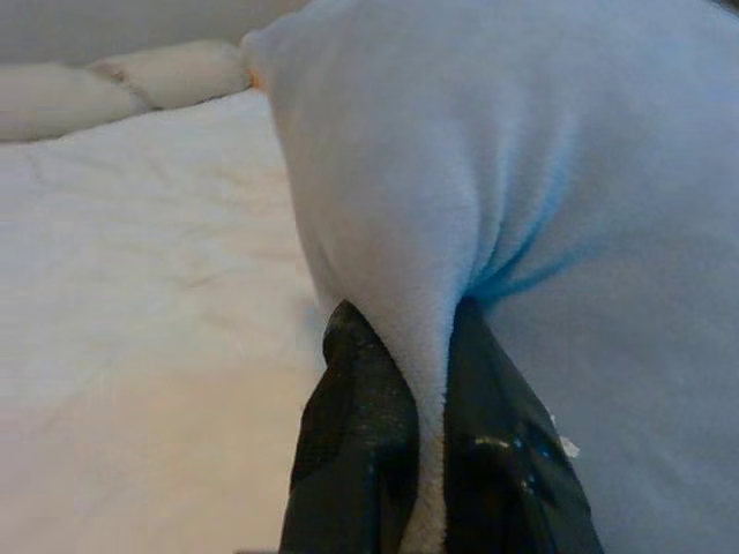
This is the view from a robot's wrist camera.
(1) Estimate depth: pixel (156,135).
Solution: 90.6 centimetres
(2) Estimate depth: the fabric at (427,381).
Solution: 6.5 centimetres
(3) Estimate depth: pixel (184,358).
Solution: 42.3 centimetres
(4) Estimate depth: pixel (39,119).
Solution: 89.1 centimetres
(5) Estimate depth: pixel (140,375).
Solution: 41.1 centimetres
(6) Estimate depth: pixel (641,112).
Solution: 10.3 centimetres
